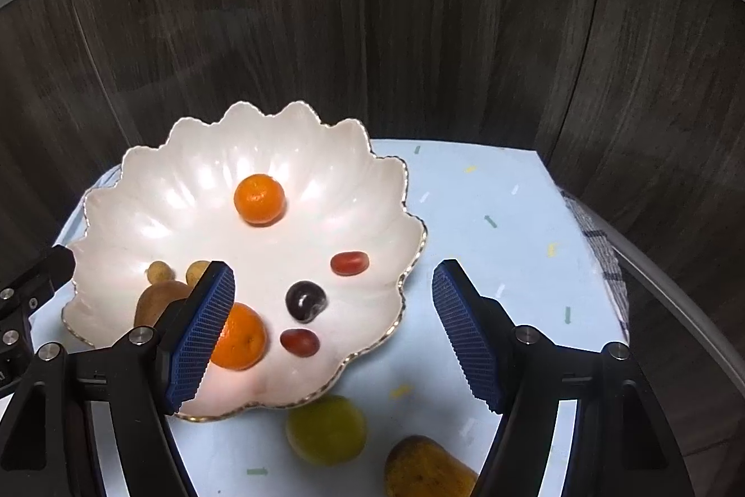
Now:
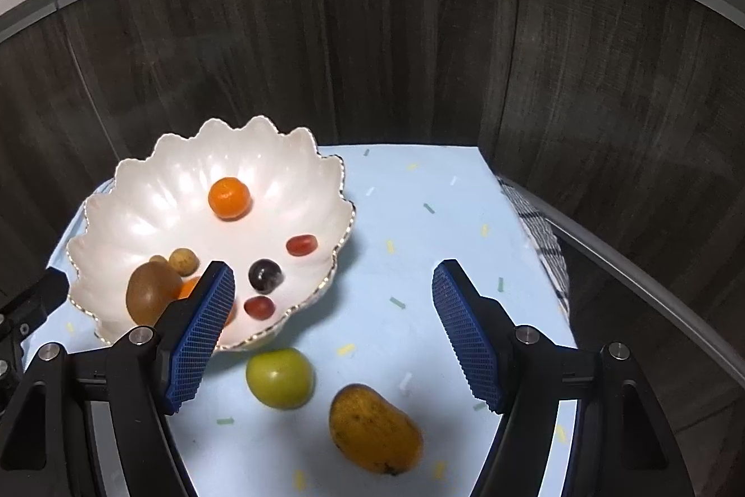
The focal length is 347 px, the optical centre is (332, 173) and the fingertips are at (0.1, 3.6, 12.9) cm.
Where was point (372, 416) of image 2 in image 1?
[438, 477]
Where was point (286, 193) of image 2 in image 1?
[329, 197]
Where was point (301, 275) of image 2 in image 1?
[351, 302]
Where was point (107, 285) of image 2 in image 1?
[110, 299]
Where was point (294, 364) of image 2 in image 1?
[343, 413]
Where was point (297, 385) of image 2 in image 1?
[346, 438]
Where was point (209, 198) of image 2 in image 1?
[235, 198]
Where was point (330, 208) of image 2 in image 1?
[386, 220]
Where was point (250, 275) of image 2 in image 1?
[287, 301]
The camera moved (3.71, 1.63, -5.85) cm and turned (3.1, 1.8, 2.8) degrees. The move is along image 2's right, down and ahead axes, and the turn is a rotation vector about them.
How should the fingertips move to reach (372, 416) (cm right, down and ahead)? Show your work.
In image 1: (438, 477)
Lens distortion: too large to triangulate
Depth by eye: about 18.0 cm
Right of the camera: about 2.6 cm
Down from the camera: about 15.5 cm
From the fingertips = (right, down, depth) - fingertips = (2.6, 15.5, 18.0) - (0.1, 3.6, 12.9) = (2.5, 11.9, 5.1) cm
Is that point where the fingertips would close? no
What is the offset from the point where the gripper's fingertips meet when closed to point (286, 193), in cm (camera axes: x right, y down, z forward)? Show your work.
In image 1: (329, 197)
Lens distortion: small
With the camera's turn undone = (329, 197) rotated by (-3.1, -1.8, -2.8) degrees = (320, 216)
Shift in x = 320 - 286 = 34 px
Pixels from centre = 320 - 332 = -12 px
Depth = (focal length * move right - pixels from centre * move ahead) / shift = (347 * 3.71 - (-12) * (-5.85)) / 34 = (1287.37 - 70.2) / 34 = 1217.17 / 34 = 35.8 cm
Right of the camera = (x - centre x) * depth / focal length = (286 - 332) * 35.8 / 347 = -4.7 cm
Down from the camera = (y - centre y) * depth / focal length = (193 - 173) * 35.8 / 347 = 2.1 cm
From the fingertips = (right, down, depth) - fingertips = (-4.7, 2.1, 35.8) - (0.1, 3.6, 12.9) = (-4.8, -1.5, 22.9) cm
Is that point where the fingertips would close? no
